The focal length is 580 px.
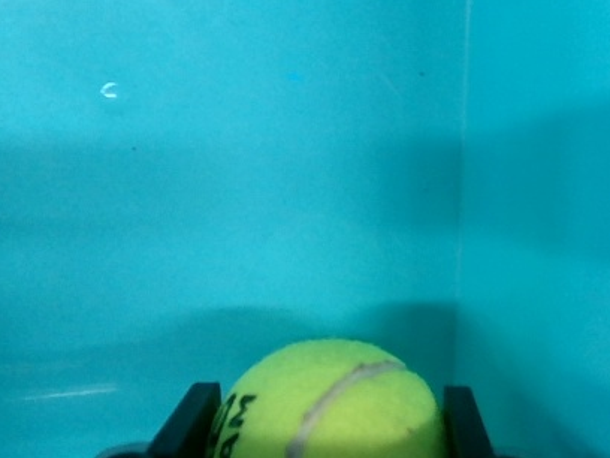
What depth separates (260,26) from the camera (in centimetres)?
17.3

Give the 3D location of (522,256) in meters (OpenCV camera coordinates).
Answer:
(0.061, 0.008, 0.157)

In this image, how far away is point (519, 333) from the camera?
162mm

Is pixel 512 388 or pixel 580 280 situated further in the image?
pixel 512 388

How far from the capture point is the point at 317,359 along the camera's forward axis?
0.15 meters

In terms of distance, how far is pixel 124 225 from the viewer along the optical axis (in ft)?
0.62

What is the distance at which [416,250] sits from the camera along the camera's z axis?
0.19 metres

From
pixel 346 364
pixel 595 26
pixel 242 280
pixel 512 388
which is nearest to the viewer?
pixel 595 26

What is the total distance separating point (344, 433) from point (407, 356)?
0.240 ft

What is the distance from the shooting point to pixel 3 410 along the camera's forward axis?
0.21m

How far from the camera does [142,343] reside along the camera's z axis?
7.88 inches

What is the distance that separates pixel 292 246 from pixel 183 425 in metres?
0.07

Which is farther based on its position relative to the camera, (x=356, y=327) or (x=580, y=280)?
(x=356, y=327)

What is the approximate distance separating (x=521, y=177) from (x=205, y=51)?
0.325ft

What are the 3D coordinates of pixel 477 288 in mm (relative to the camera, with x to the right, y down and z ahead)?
(56, 19, 183)

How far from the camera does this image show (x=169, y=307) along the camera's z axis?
197mm

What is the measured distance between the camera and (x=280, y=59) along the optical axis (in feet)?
0.57

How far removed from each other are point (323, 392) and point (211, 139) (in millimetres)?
85

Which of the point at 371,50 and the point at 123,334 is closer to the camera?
the point at 371,50

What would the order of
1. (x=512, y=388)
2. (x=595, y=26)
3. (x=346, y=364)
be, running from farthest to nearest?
(x=512, y=388) → (x=346, y=364) → (x=595, y=26)

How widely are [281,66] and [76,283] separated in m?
0.10

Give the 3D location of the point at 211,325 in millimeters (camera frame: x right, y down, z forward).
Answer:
(-30, 32, 198)

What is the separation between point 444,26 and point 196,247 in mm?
104
